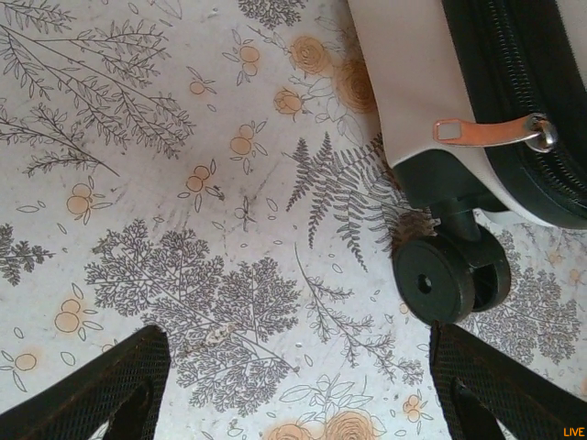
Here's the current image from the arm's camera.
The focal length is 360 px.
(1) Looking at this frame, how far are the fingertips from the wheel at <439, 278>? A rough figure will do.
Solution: About 137 millimetres
